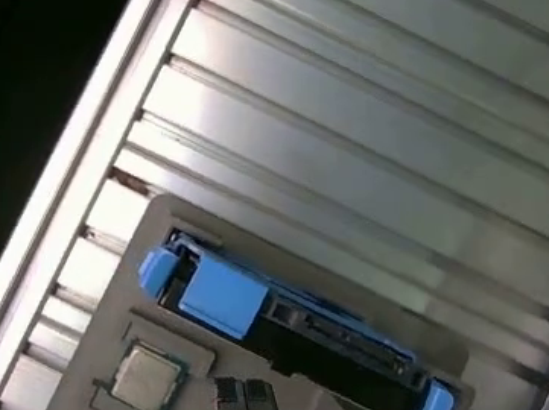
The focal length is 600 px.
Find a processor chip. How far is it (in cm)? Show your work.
Position in the image: (146, 381)
Opposite edges: (118, 366), (173, 393)
Span in pixels = √((173 - 118)² + (393 - 366)²) = 61 px
Physical span ≈ 3.5 cm
Depth = focal length × physical span / span in pixels = 600 × 3.5 / 61 = 34.4 cm
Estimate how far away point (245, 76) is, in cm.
37.7
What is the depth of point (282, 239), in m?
0.373
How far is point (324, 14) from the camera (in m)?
0.380
